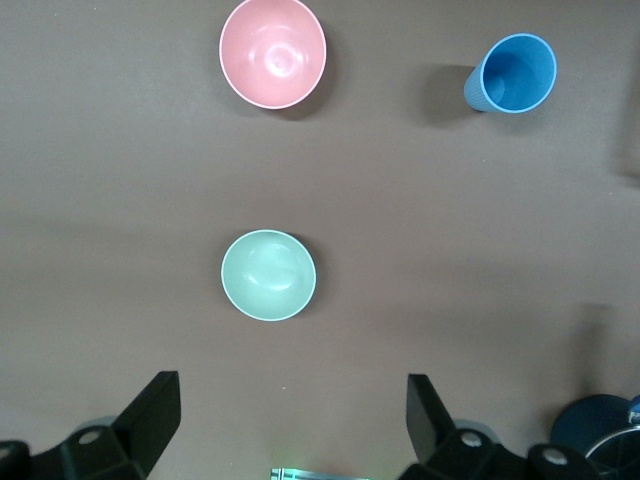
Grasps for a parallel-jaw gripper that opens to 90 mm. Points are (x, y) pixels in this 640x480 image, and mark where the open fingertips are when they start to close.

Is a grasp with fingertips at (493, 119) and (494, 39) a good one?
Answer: Yes

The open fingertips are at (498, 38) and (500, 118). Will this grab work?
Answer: Yes

